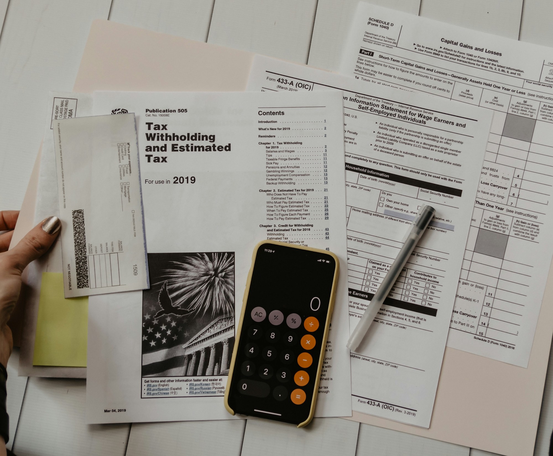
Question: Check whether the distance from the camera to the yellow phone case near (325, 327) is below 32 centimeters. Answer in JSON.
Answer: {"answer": false}

